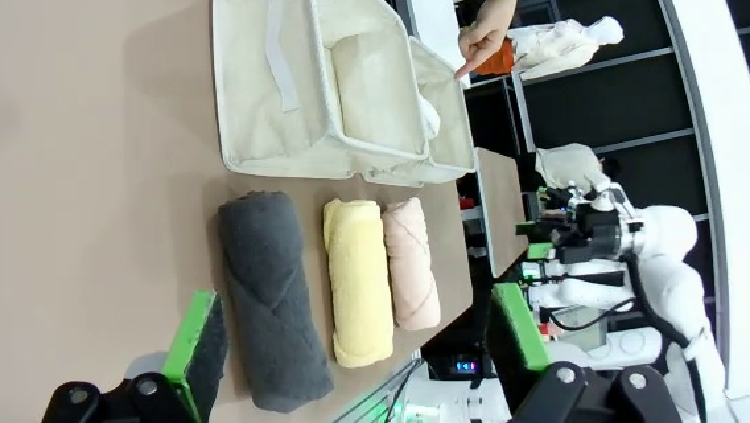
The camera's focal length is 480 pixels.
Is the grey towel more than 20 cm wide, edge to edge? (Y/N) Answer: N
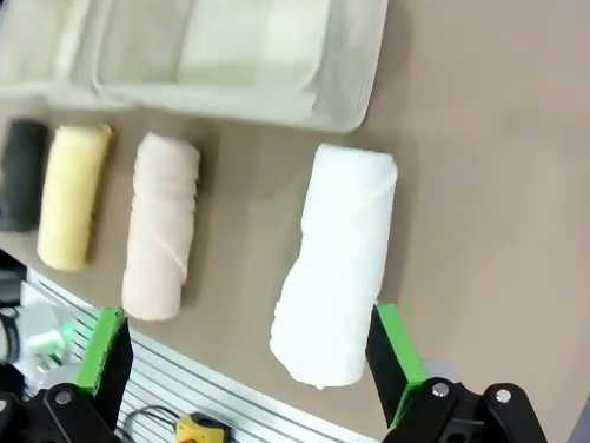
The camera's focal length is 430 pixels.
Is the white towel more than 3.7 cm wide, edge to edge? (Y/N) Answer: Y
